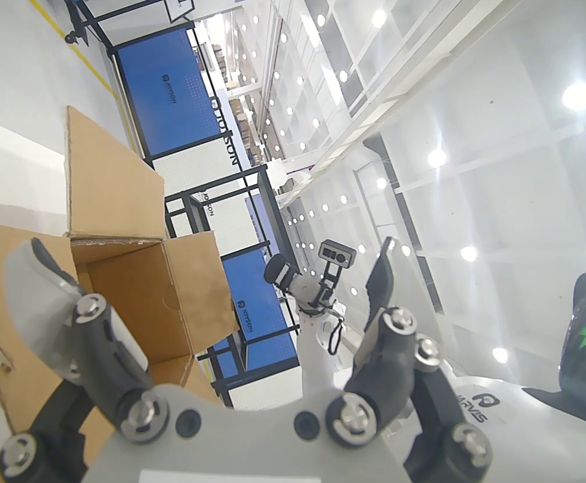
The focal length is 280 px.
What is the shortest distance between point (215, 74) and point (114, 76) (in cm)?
135.1

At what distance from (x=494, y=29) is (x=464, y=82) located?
71.4 centimetres

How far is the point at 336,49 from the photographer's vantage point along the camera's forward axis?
488.9 cm

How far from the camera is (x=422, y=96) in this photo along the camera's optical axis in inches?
185.11

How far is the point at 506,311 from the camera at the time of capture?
4.675m

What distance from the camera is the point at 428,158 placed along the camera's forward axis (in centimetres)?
491.2

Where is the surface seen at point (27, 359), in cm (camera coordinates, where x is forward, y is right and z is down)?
(16.6, -18.7, 8.5)

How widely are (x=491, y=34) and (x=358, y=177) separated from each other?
3125mm

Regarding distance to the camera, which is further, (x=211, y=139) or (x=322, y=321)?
(x=211, y=139)

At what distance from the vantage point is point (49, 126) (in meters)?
1.469

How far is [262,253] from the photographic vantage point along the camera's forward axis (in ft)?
10.818

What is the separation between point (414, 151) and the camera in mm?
5067

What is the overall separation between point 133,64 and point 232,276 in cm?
304.8

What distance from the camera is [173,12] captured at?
254.5 centimetres

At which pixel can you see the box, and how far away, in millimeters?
(136, 288), 492 millimeters

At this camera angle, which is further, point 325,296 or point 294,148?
point 294,148

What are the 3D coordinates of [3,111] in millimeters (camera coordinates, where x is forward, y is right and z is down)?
(1095, -1438, -653)

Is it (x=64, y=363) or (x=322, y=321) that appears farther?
(x=322, y=321)
